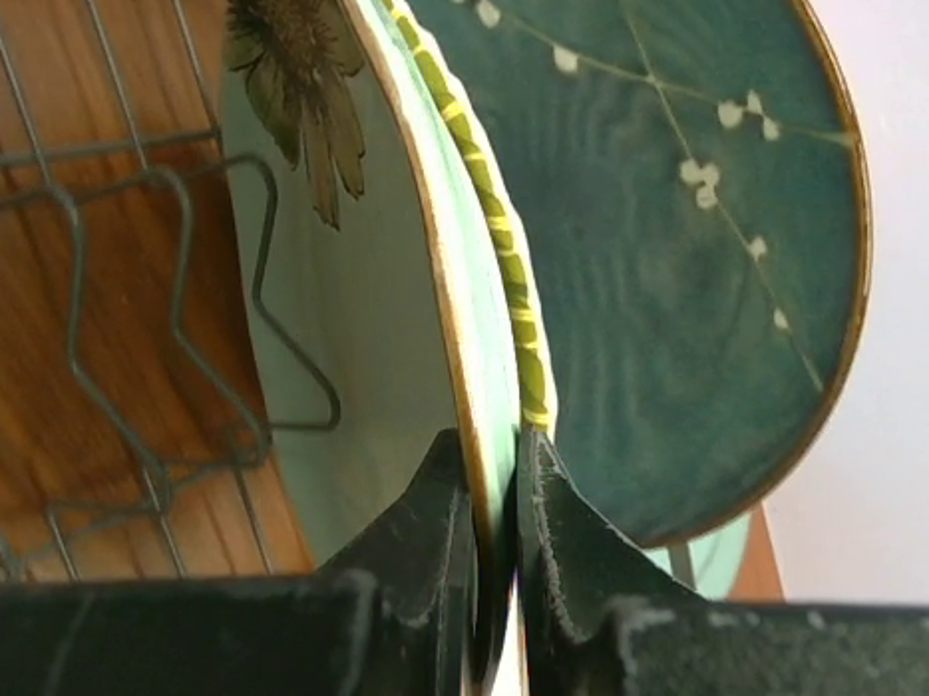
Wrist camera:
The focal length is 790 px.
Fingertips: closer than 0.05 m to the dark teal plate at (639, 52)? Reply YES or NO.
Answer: NO
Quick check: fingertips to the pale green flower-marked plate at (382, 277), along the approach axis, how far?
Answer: About 0.043 m, forward only.
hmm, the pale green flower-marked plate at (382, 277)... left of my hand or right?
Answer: Easy: left.
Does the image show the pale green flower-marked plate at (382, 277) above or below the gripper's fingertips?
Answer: The pale green flower-marked plate at (382, 277) appears above the gripper's fingertips in the image.
